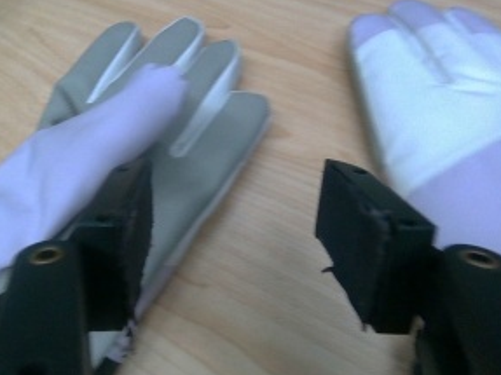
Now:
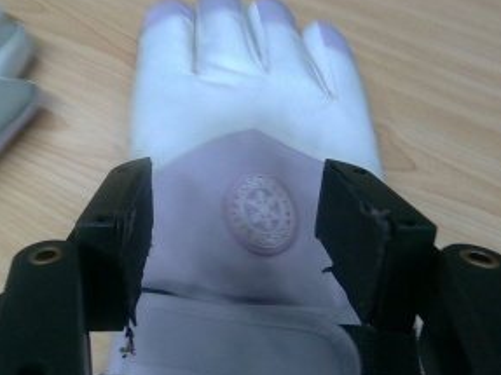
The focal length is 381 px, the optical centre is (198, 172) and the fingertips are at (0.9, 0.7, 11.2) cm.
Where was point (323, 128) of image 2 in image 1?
out of view
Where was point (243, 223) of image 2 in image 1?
out of view
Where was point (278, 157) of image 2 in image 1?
out of view
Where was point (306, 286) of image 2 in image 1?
out of view
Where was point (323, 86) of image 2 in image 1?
out of view
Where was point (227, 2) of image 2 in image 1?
[432, 15]
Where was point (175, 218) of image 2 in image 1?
[475, 215]
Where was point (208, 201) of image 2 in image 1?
out of view
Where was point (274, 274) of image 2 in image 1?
out of view
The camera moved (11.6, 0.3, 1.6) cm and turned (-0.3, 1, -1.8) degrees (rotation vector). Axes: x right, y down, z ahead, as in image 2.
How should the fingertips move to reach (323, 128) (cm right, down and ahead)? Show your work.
Match in image 1: out of view, so can't triangulate
Depth by eye ≈ 15.5 cm
Right of the camera = (x - centre x) * depth / focal length = (323 - 198) * 15.5 / 381 = 5.1 cm
Down from the camera = (y - centre y) * depth / focal length = (128 - 172) * 15.5 / 381 = -1.8 cm
Offset = (right, down, depth) - fingertips = (5.1, -1.8, 15.5) - (0.9, 0.7, 11.2) = (4.2, -2.5, 4.3) cm
If I closed now, would that point be between the fingertips? no
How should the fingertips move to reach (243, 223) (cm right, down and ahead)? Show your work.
Match in image 1: out of view, so can't triangulate
Depth by eye ≈ 13.1 cm
Right of the camera = (x - centre x) * depth / focal length = (243 - 198) * 13.1 / 381 = 1.5 cm
Down from the camera = (y - centre y) * depth / focal length = (223 - 172) * 13.1 / 381 = 1.8 cm
Offset = (right, down, depth) - fingertips = (1.5, 1.8, 13.1) - (0.9, 0.7, 11.2) = (0.6, 1.1, 1.9) cm
If I closed now, would that point be between the fingertips? maybe
